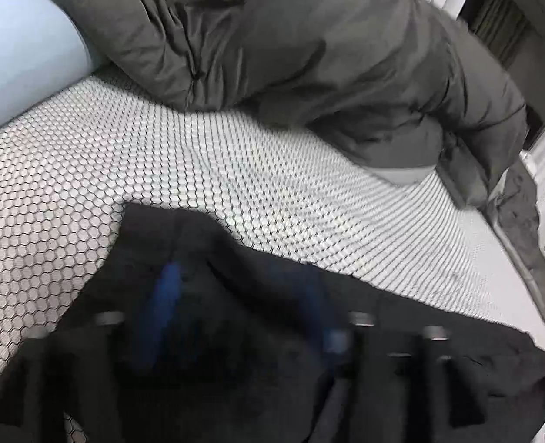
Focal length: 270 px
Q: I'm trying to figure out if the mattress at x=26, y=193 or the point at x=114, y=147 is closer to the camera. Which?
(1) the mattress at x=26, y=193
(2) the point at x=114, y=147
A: (1) the mattress at x=26, y=193
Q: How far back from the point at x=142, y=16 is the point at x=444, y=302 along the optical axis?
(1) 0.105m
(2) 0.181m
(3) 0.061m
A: (3) 0.061m
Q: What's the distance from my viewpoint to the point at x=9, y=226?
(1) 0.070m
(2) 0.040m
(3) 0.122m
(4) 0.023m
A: (3) 0.122m
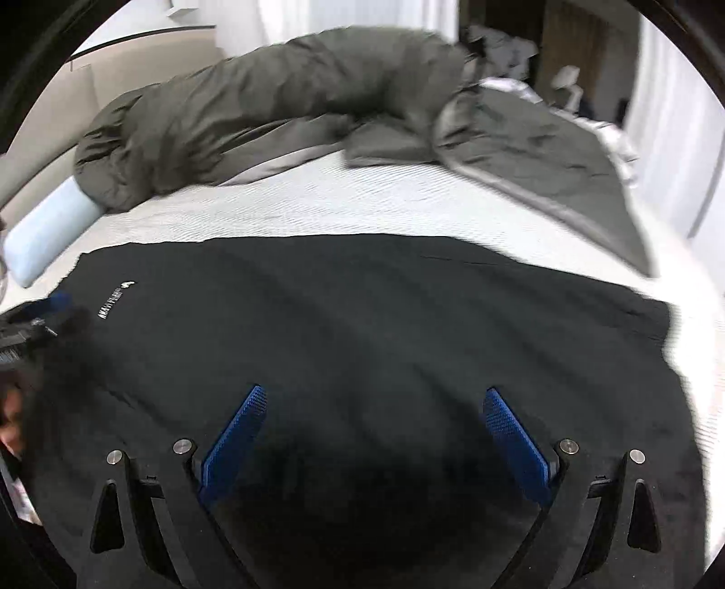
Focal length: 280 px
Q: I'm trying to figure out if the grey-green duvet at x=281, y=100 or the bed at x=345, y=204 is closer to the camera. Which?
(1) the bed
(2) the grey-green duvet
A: (1) the bed
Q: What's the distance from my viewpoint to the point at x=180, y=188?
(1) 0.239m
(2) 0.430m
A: (2) 0.430m
